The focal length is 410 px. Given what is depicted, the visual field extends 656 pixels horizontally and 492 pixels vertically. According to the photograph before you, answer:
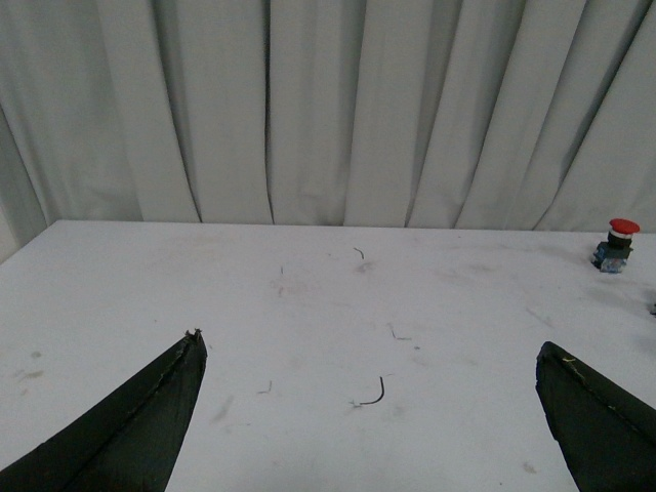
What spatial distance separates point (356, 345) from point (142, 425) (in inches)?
15.76

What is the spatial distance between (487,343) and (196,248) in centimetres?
43.1

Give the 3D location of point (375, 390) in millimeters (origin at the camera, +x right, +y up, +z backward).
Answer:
(47, -138, -408)

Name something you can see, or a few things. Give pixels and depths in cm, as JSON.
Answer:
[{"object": "red button", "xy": [615, 245], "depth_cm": 59.3}]

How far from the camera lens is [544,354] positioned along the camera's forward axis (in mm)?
97

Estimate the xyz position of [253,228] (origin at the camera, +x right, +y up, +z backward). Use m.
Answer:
(-0.126, 0.040, -0.690)

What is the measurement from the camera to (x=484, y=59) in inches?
21.43

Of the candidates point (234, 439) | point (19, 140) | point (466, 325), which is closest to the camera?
point (234, 439)

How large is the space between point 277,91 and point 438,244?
0.342 meters

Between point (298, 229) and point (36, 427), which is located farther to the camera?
point (298, 229)

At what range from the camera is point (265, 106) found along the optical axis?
57.8cm

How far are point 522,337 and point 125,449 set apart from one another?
1.628 feet

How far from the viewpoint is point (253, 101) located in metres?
0.568

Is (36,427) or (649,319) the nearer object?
(36,427)

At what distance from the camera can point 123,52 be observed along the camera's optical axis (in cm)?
52.0

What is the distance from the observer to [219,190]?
655mm

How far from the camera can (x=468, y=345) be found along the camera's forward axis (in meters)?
0.468

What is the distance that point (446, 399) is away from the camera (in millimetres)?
401
